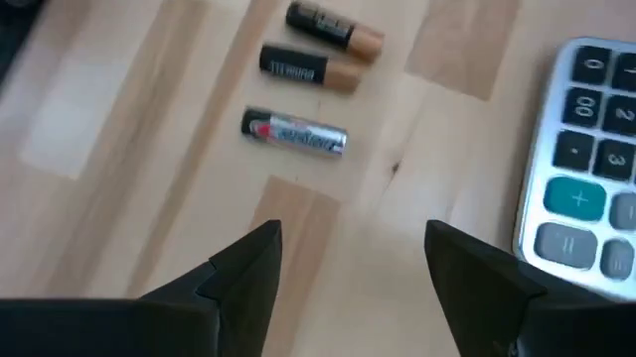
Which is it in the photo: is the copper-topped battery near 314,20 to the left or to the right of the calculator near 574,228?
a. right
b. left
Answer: b
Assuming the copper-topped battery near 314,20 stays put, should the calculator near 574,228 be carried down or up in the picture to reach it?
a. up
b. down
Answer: a
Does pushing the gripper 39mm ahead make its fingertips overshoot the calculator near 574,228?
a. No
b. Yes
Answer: b
